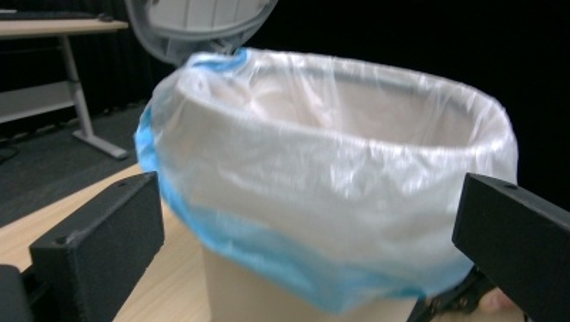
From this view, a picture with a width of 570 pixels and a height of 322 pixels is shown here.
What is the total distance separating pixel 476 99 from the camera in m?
0.221

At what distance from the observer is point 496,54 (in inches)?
14.17

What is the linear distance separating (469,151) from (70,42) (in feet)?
8.191

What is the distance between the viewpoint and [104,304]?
0.063 metres

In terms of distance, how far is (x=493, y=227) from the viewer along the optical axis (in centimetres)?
8.0

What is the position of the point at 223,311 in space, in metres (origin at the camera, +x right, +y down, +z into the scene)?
(-0.056, 0.135, 0.275)

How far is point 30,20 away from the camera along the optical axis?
4.760 ft

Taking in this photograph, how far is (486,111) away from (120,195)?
219 millimetres

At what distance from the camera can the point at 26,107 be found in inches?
65.76

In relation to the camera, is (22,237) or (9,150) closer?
(22,237)

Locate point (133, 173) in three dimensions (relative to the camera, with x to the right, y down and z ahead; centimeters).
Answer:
(-26.1, 2.1, 52.7)

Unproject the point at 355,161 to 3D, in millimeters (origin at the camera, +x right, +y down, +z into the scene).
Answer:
(31, 0, 137)

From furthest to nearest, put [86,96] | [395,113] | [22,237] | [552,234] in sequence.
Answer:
[86,96], [22,237], [395,113], [552,234]

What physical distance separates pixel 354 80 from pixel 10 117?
6.649 feet

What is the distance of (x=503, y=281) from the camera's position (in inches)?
3.05

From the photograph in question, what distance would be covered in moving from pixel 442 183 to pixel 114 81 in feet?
8.667

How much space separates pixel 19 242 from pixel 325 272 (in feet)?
1.396

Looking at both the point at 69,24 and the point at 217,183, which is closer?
the point at 217,183

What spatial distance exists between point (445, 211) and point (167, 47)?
0.193 metres

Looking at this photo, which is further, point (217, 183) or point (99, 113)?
point (99, 113)

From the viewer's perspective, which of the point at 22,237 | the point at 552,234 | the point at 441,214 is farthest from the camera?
the point at 22,237

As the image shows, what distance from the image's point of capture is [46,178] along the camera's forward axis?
160.4 centimetres

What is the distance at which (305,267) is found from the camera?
0.475 ft
